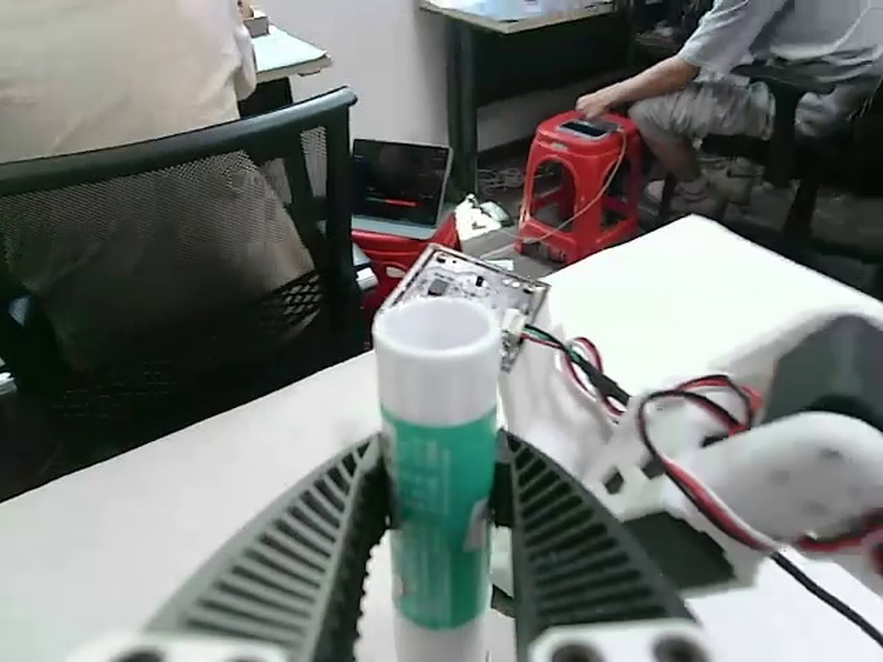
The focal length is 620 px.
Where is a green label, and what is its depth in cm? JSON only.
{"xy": [439, 468], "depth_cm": 11.5}
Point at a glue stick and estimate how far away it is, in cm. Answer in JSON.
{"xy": [436, 504], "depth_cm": 11.9}
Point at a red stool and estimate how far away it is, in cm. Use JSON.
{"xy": [596, 219], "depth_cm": 200.2}
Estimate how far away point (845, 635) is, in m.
0.40
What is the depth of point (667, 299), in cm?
72.4
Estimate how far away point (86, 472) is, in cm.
55.8
